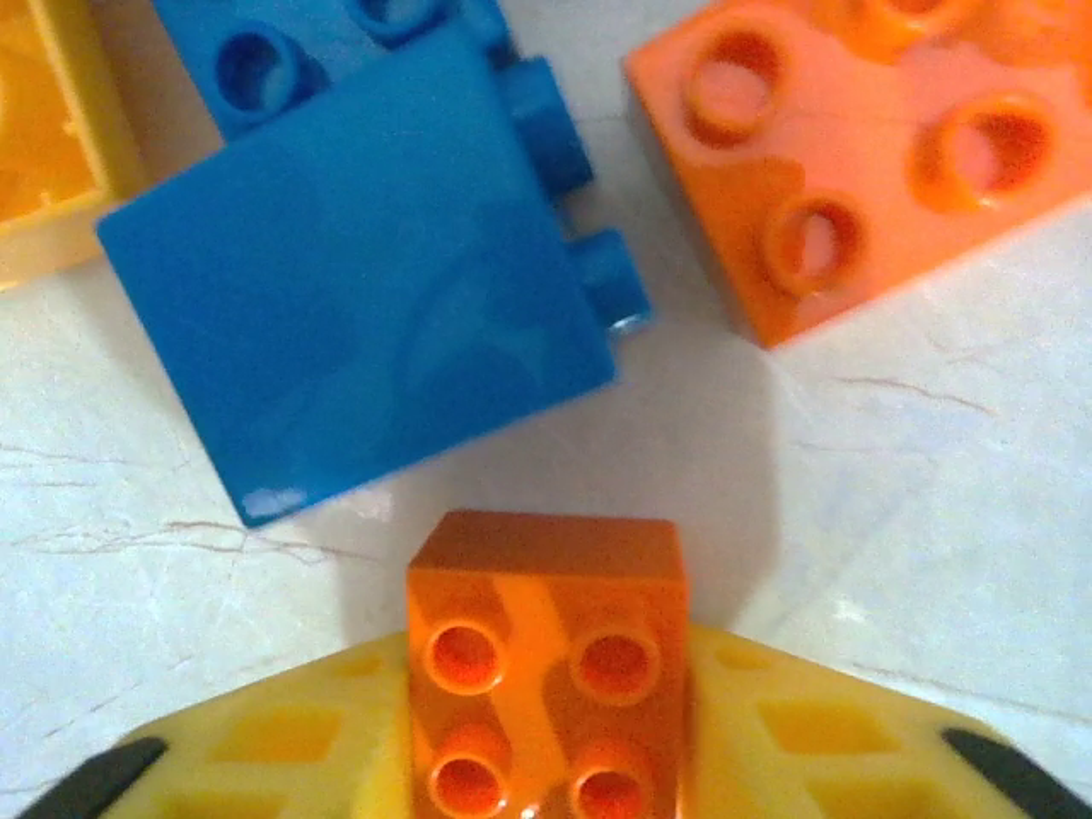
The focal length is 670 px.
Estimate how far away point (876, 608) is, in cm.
8.8
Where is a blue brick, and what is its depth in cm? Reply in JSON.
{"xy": [359, 325], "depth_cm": 5.8}
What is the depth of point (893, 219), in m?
0.061
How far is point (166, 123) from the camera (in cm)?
9.0
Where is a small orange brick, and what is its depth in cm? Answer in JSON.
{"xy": [546, 666], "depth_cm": 7.2}
